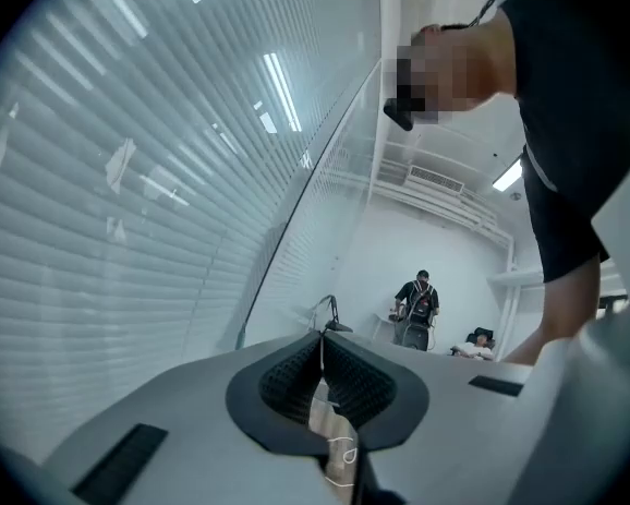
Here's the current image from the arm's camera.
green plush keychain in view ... No.
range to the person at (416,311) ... 162.8 centimetres.
